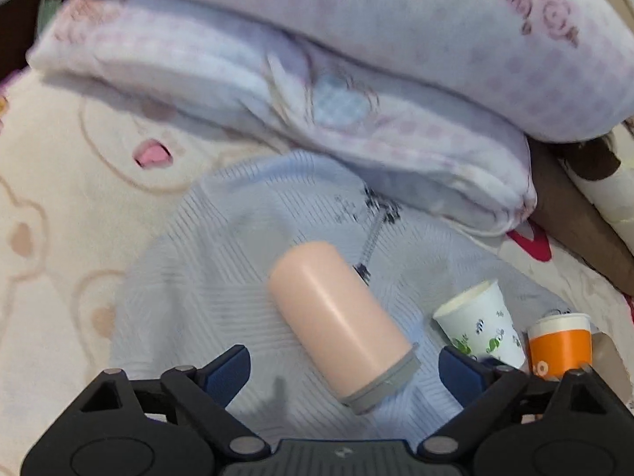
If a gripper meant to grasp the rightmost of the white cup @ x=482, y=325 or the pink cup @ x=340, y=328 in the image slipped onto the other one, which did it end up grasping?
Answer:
The pink cup
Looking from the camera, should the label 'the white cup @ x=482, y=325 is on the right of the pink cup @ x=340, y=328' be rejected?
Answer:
No
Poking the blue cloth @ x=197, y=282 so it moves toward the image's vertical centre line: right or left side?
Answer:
Left
